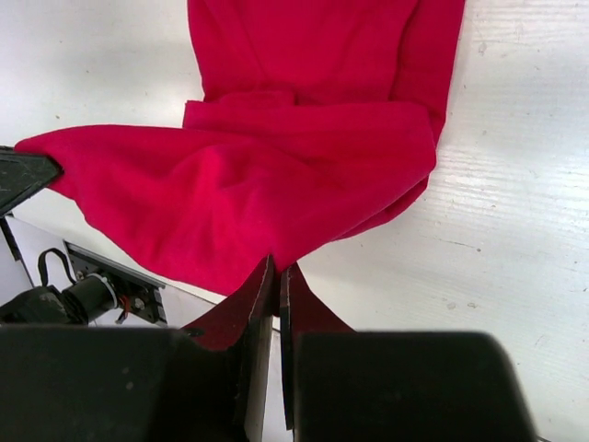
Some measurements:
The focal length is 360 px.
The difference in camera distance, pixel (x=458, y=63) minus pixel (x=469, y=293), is -0.05 meters.
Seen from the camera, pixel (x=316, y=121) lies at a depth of 0.26 meters.
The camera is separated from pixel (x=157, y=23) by 0.32 meters.
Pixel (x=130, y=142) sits 0.21 meters from the camera.
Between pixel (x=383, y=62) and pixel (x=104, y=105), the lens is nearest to pixel (x=383, y=62).
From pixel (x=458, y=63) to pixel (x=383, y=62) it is 0.05 meters.
